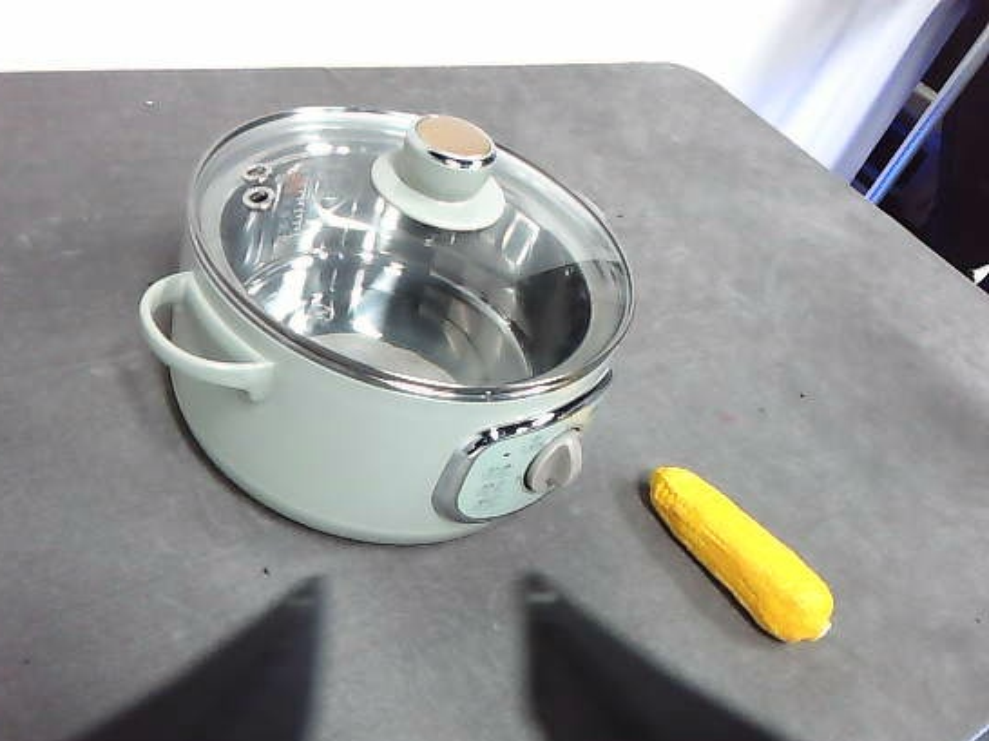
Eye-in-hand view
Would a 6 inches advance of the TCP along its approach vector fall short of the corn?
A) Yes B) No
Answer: A) Yes
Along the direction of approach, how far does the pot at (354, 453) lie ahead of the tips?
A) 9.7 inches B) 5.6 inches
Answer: A) 9.7 inches
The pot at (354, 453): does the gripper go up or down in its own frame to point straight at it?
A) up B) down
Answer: B) down
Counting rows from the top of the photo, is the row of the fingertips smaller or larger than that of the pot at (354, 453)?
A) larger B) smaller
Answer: A) larger
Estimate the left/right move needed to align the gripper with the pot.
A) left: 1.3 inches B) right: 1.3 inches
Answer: A) left: 1.3 inches
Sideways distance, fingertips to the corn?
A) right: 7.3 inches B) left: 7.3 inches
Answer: A) right: 7.3 inches
